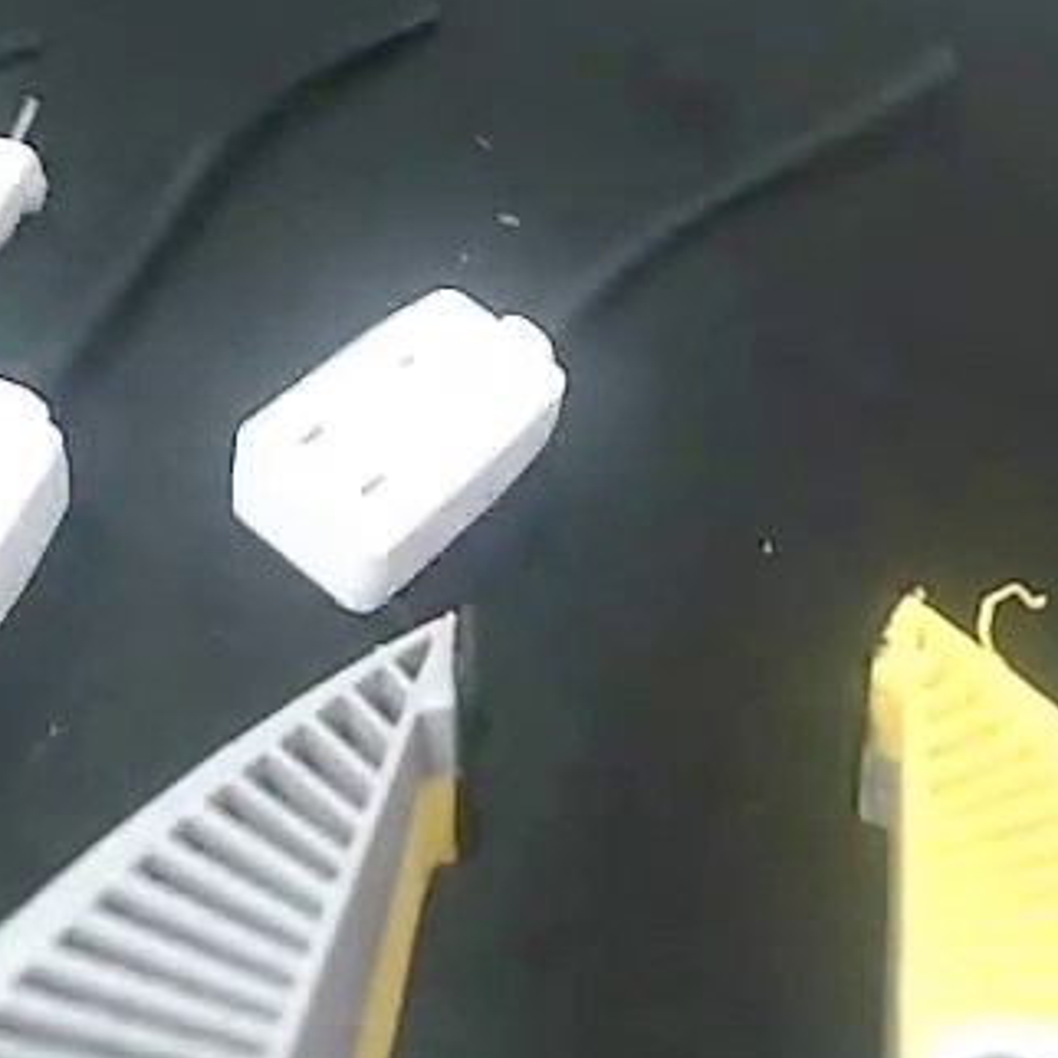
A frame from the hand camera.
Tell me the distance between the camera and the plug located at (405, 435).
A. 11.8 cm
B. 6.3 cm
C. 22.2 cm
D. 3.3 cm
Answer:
C
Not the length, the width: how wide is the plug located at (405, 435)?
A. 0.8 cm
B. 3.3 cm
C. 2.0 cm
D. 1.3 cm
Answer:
B
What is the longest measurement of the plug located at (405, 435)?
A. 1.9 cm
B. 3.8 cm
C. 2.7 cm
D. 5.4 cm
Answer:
D
